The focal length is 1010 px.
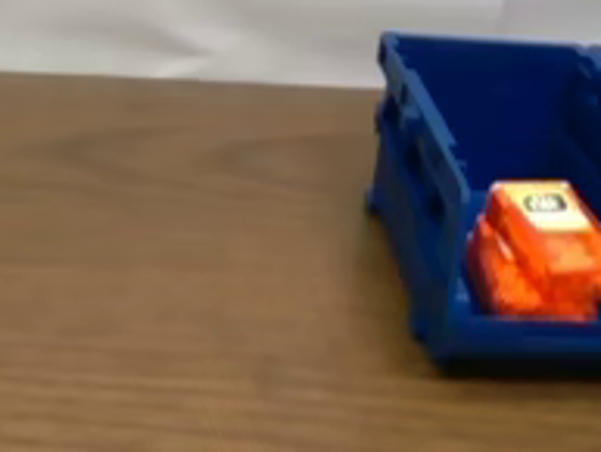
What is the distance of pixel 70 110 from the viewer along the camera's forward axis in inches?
21.81

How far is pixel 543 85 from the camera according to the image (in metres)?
0.485

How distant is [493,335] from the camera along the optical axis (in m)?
0.375

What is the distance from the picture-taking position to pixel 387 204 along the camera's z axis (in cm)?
46.3

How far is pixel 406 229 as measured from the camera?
431 millimetres

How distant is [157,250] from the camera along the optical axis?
445 millimetres

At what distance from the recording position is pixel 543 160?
0.501m

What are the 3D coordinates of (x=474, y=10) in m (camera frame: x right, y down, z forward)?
(0.097, -0.123, 0.595)

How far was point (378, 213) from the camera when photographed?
0.496m

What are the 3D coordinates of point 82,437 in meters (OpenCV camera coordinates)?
(-0.076, 0.073, 0.342)

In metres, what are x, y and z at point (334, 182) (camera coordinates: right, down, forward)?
(0.016, -0.022, 0.520)

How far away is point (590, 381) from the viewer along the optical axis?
406mm

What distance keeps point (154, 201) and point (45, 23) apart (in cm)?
15.2
